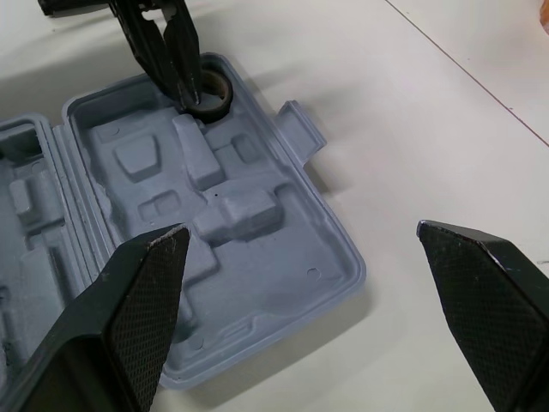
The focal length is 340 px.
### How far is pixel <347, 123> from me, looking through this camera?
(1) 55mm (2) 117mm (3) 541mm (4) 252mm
(4)

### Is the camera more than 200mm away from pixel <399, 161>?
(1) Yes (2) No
(1)

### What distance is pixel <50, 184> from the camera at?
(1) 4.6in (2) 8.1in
(2)

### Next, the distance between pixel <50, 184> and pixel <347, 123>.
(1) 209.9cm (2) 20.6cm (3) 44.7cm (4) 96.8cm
(2)

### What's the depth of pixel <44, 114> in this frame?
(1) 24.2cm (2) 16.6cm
(1)

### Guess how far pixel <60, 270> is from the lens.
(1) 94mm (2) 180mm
(2)

